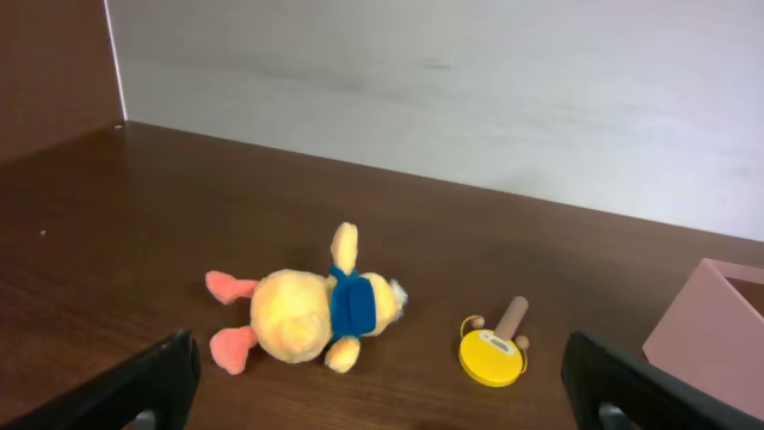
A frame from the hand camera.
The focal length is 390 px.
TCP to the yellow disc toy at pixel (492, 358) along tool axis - 6 inches.
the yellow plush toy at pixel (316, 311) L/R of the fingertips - Left.
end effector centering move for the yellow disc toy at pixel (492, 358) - Right: 3 inches, down: 7 inches.
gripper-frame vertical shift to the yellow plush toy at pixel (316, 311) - Down: 4 inches.
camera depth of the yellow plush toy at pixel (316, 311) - 11 inches.
